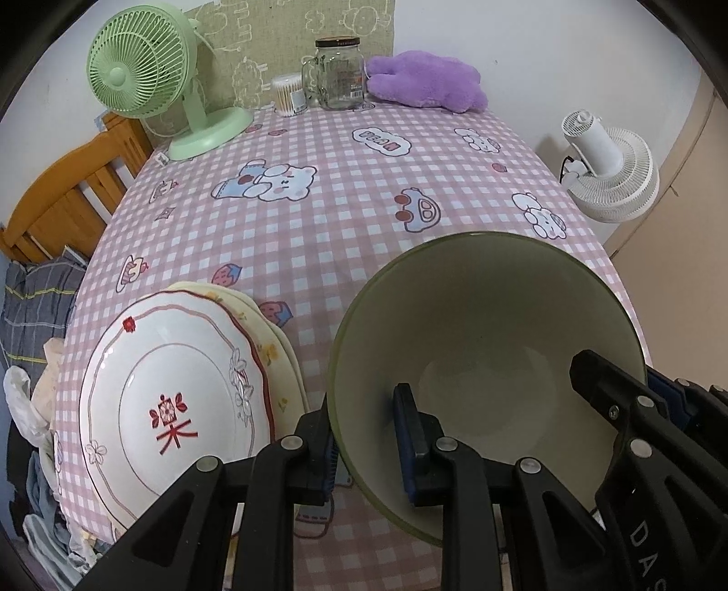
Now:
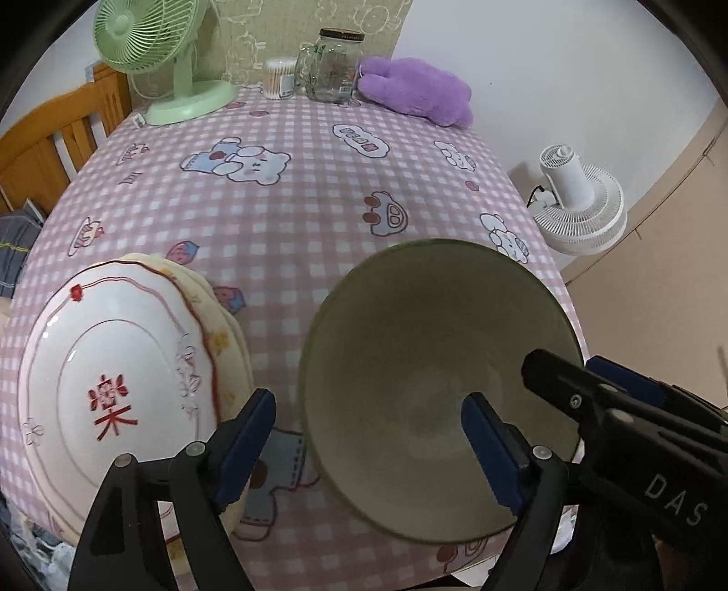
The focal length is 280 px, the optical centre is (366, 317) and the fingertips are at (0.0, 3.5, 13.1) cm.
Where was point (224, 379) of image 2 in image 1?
[276, 386]
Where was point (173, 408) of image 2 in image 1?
[230, 417]
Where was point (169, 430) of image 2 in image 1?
[228, 438]
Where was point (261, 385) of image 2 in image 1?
[314, 389]
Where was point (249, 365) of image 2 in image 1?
[298, 372]
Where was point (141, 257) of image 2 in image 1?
[187, 284]
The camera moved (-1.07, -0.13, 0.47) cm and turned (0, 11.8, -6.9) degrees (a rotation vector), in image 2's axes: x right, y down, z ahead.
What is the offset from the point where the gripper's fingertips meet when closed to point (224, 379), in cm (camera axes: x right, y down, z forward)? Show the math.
Match in image 1: (276, 386)
Lens distortion: too large to triangulate
Depth by eye ≈ 12.7 cm
Right of the camera ≈ -7.2 cm
Down from the camera ≈ 3.1 cm
From the fingertips = (right, down, depth) - fingertips = (-7.2, 3.1, 12.7) - (0.0, 3.5, 13.1) = (-7.2, -0.4, -0.4) cm
Between the fingers? no
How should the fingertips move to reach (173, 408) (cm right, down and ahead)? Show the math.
Match in image 1: (230, 417)
Lens distortion: too large to triangulate
Depth by eye ≈ 12.5 cm
Right of the camera ≈ -10.9 cm
Down from the camera ≈ 5.1 cm
From the fingertips = (right, down, depth) - fingertips = (-10.9, 5.1, 12.5) - (0.0, 3.5, 13.1) = (-10.9, 1.6, -0.6) cm
Between the fingers? no
